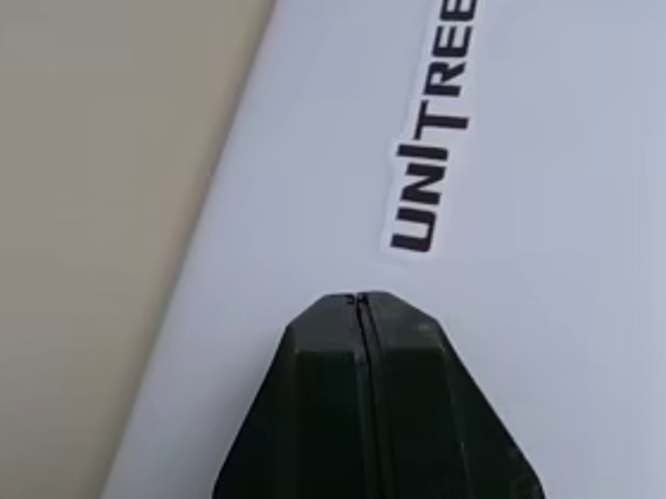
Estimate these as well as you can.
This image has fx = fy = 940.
Input: Depth reading at the point at x=101, y=405? Reply in plain English.
Output: The camera is 16 cm from the point at x=101, y=405.
Input: Depth reading at the point at x=591, y=226? Reply in plain English.
Output: The camera is 13 cm from the point at x=591, y=226.
Input: Depth reading at the point at x=13, y=224? Reply in plain English.
Output: The camera is 18 cm from the point at x=13, y=224.
Input: Depth reading at the point at x=134, y=62? Reply in plain English.
Output: The camera is 21 cm from the point at x=134, y=62.
Input: Depth reading at the point at x=51, y=222? Reply in plain English.
Output: The camera is 18 cm from the point at x=51, y=222.
Input: Depth reading at the point at x=70, y=338? Reply in plain English.
Output: The camera is 17 cm from the point at x=70, y=338.
Input: Please report the distance between the lens and the point at x=569, y=103. Reply in plain English.
Output: Close to 14 cm.
Input: How far are the point at x=51, y=222 and the point at x=134, y=62 from each other? Reply in plain English.
Output: 4 cm or so.
